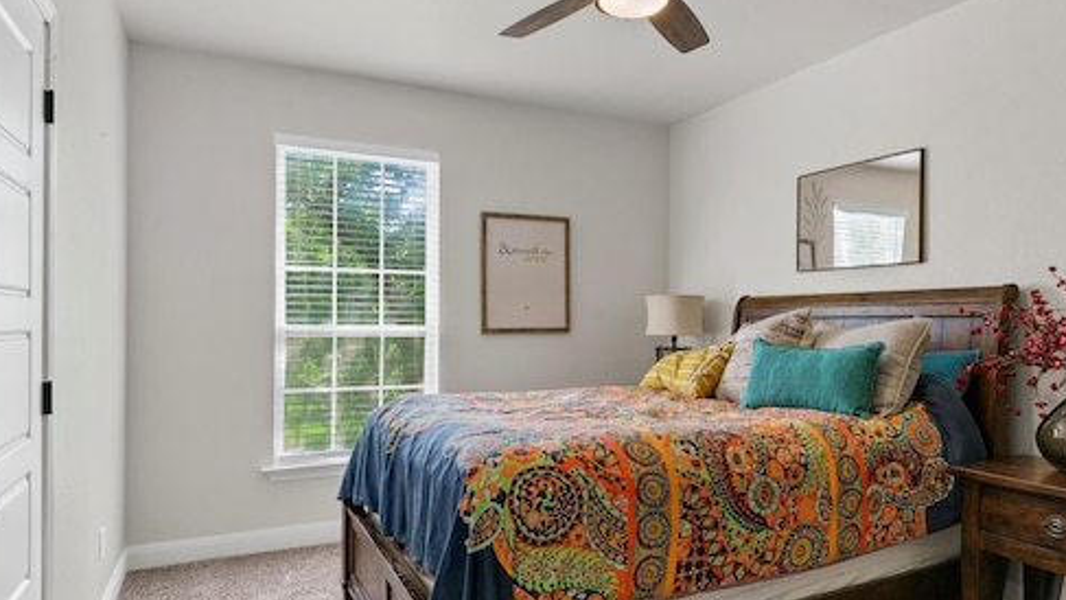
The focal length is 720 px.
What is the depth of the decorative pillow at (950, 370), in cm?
298.2
